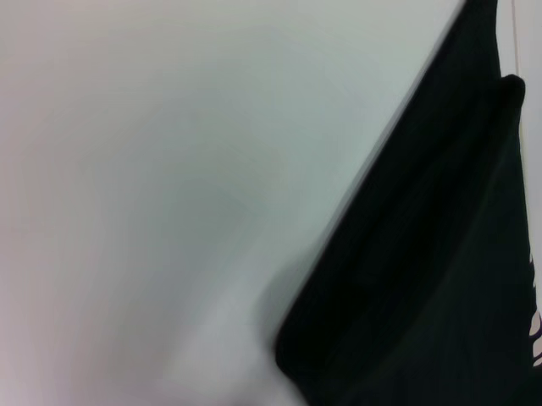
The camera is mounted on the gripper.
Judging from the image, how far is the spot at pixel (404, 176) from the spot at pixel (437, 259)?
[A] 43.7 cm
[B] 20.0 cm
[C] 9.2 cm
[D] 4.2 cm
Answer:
D
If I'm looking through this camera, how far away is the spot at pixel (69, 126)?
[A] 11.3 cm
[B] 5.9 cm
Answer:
A
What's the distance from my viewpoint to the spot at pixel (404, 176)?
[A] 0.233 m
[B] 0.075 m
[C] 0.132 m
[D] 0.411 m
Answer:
A
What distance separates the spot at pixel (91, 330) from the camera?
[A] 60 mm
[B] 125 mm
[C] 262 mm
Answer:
B
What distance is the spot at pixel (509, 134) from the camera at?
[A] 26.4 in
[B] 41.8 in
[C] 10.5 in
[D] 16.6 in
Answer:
C
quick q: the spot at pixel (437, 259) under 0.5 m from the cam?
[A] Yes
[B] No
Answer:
A
